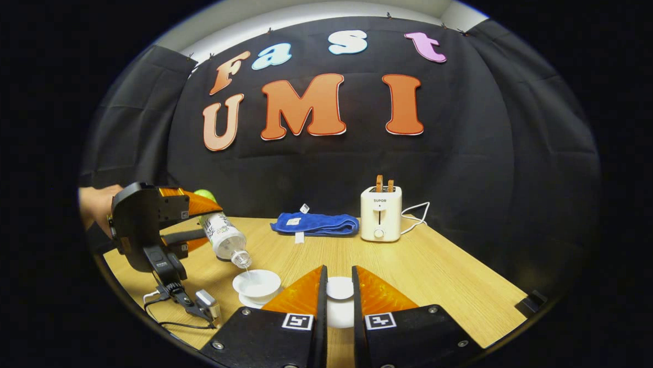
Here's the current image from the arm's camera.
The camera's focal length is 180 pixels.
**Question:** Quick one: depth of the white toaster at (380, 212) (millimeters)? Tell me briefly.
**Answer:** 454 mm.

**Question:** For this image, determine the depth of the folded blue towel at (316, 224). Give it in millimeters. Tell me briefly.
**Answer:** 599 mm from the camera.

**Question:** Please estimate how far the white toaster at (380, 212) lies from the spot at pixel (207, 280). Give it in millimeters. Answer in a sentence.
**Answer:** They're about 484 mm apart.

